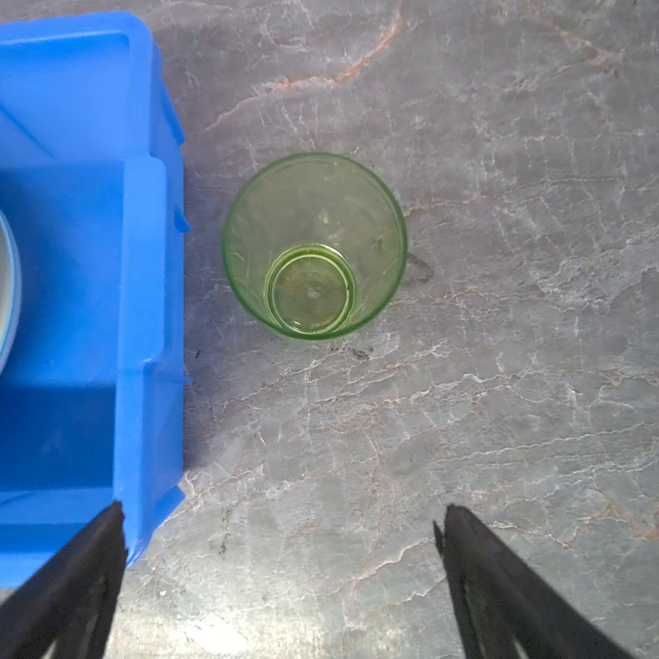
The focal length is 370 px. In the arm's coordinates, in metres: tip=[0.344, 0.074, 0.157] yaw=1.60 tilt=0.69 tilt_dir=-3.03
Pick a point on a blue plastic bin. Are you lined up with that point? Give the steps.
Blue plastic bin: pixel (37, 104)
Going straight down, the gripper lands at: (295, 455)
Offset right in the image ~ -0.150 m
Offset up in the image ~ 0.195 m
Image right, in the arm's axes = (cos(yaw), sin(yaw)) = (cos(1.60), sin(1.60)) = (-0.029, 1.000)
Image up, in the arm's axes = (-sin(yaw), cos(yaw)) = (-1.000, -0.029)
Move = offset right * image right + offset up * image up = -0.150 * (-0.029, 1.000) + 0.195 * (-1.000, -0.029) = (-0.191, -0.156) m
New position = tip + move = (0.344, 0.074) + (-0.191, -0.156) = (0.153, -0.082) m
Length of the move = sqrt((-0.191)**2 + (-0.156)**2) = 0.247 m
Lined up (within 0.02 m)? 0.247 >= 0.02, so no
